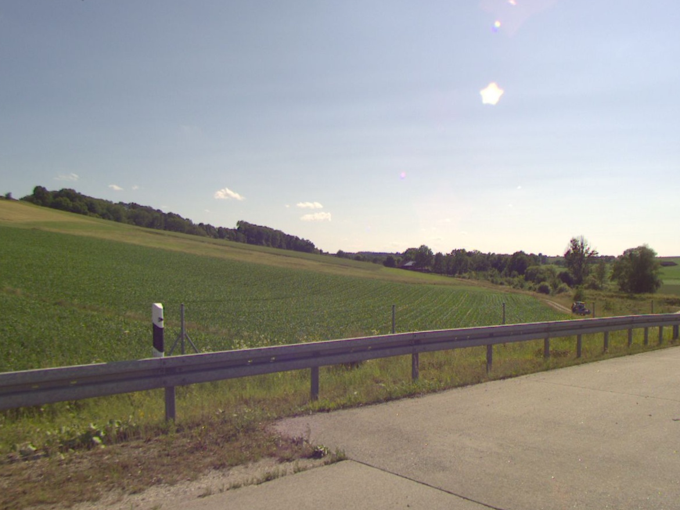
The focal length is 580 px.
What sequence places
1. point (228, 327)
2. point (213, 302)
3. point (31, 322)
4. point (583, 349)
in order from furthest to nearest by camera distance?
point (213, 302), point (228, 327), point (31, 322), point (583, 349)

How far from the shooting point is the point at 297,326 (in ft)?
204

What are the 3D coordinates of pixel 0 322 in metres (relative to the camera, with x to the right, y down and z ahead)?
(-24.68, 4.74, 41.21)

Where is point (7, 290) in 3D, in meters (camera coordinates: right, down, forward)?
(-33.91, 3.47, 57.89)

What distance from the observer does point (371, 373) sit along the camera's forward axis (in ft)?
31.2

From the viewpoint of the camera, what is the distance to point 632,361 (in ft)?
35.9

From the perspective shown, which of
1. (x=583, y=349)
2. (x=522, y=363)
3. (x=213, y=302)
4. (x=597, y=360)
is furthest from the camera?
(x=213, y=302)

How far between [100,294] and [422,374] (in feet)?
206

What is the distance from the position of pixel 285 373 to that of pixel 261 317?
2288 inches

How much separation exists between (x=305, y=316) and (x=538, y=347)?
6142 centimetres

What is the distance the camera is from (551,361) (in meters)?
10.4

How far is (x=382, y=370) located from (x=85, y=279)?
77.0m

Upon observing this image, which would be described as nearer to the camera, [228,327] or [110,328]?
[110,328]

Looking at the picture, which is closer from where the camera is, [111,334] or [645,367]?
[645,367]

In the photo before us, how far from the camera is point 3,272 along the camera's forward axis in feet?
237

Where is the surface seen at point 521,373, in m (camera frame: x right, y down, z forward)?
(3.01, 1.89, 9.55)

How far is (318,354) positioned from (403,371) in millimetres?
3017

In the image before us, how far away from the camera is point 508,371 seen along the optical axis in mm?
9379

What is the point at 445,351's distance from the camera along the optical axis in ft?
35.7

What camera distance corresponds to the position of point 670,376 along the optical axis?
30.1ft

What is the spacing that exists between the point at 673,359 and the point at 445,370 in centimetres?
530

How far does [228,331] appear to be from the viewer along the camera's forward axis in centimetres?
5243

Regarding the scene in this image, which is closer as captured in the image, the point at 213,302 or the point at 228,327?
the point at 228,327
